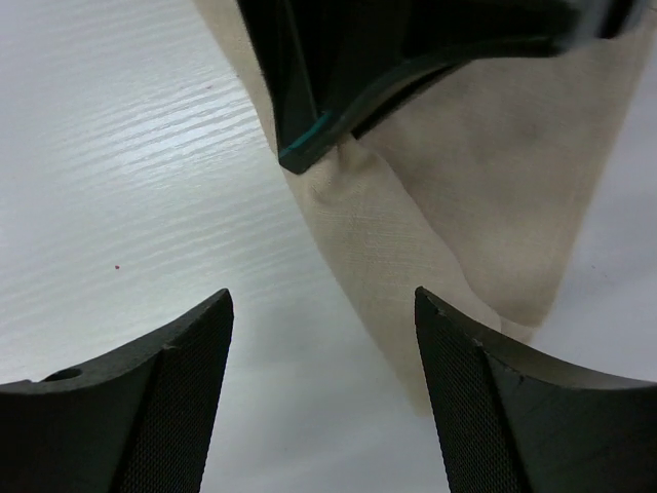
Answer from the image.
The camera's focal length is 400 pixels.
(1) How far does the spot at (652, 242) lie from the point of view of this shot?
Options: 33.6 cm | 12.0 cm | 20.1 cm
Solution: 20.1 cm
(2) Estimate the real-world distance between the spot at (597, 273) and the spot at (545, 371).
Options: 6.1 cm | 9.7 cm | 24.5 cm | 15.4 cm
Solution: 15.4 cm
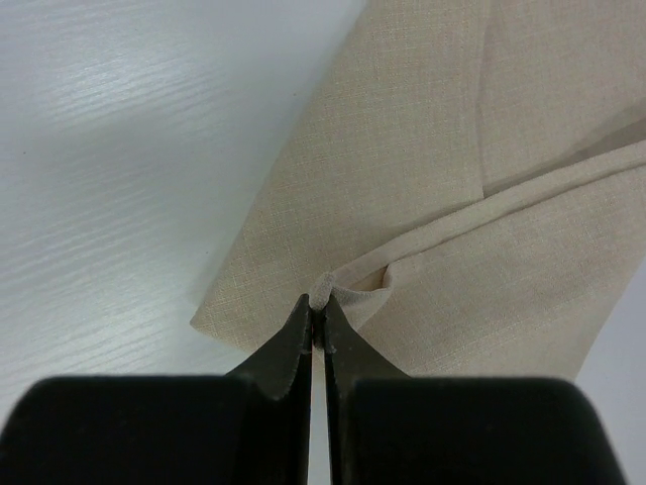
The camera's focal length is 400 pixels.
(3) How far does the spot at (496, 372) lie from the point of view of this shot?
Options: 11.7 cm | 21.6 cm | 39.9 cm
Solution: 21.6 cm
(4) Estimate the real-world distance between the spot at (496, 372) and the spot at (434, 178).
Options: 20.4 cm | 6.1 cm | 11.2 cm
Solution: 11.2 cm
